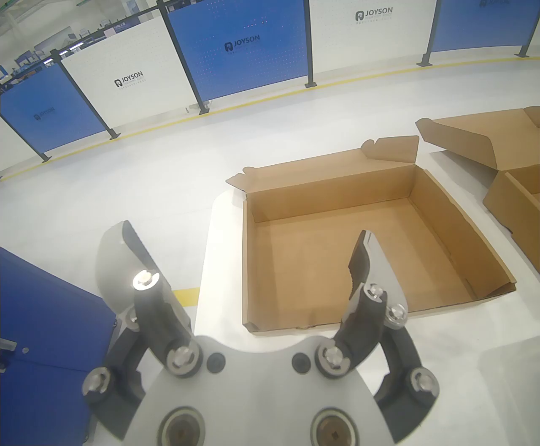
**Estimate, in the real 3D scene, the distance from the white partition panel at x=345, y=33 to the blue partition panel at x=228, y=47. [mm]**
Just about 1370 mm.

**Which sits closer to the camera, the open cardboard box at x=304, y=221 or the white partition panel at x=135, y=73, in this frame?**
Should be the open cardboard box.

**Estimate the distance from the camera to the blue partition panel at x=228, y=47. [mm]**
Somewhere near 2251 mm.

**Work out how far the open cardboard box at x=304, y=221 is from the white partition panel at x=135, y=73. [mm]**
3199 mm

